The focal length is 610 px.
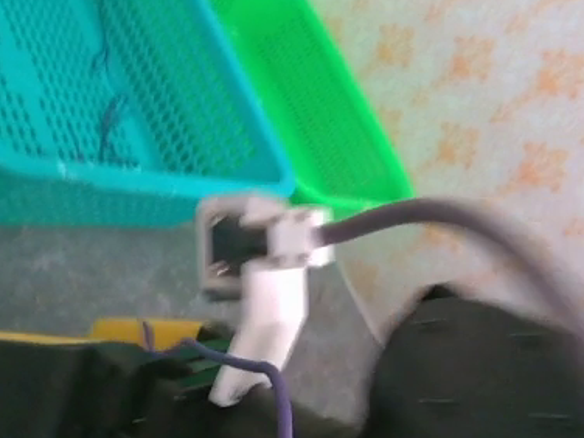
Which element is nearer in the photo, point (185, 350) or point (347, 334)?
point (185, 350)

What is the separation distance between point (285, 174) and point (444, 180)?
29.9 centimetres

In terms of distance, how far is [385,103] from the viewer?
748 millimetres

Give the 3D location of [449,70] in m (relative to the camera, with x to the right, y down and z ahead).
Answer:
(0.176, -0.165, 0.705)

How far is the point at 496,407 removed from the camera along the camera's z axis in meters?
0.146

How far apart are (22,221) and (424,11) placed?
523mm

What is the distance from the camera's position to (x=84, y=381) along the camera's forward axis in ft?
0.648

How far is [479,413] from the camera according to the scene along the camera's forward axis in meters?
0.145

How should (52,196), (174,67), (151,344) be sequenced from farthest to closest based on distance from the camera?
(174,67) > (52,196) > (151,344)

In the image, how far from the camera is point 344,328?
619 millimetres

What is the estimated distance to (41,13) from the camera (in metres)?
0.530

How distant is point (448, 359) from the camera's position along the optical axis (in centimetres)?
15.7

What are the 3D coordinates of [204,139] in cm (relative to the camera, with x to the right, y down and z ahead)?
(-7.2, -6.5, 50.6)

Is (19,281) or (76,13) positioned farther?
(76,13)

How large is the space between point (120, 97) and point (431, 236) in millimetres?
379

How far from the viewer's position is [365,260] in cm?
75.9

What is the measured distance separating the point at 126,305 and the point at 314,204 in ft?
0.584

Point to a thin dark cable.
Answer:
(283, 420)
